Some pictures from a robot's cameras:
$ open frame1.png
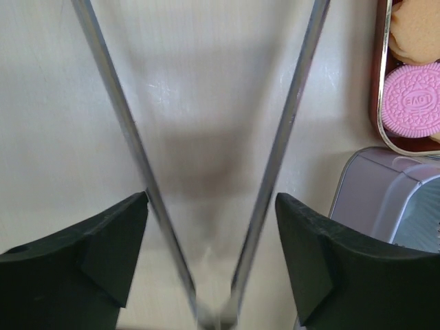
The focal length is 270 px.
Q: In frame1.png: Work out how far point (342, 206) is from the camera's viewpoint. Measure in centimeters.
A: 18.3
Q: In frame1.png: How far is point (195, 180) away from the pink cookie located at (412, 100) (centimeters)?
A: 14.1
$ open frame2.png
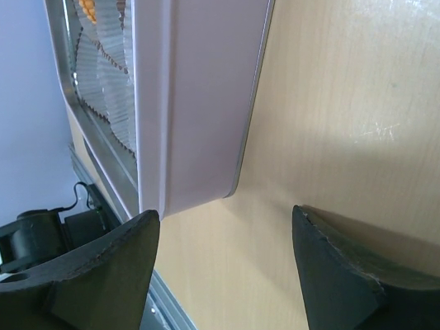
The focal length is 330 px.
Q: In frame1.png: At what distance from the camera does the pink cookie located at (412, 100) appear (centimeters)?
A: 15.8
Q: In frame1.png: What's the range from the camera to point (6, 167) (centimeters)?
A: 16.9
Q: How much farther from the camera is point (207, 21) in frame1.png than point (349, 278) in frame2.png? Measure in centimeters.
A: 8.2
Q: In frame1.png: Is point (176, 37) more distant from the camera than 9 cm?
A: Yes
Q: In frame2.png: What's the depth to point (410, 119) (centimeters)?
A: 9.7
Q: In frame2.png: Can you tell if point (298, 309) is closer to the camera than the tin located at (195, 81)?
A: No
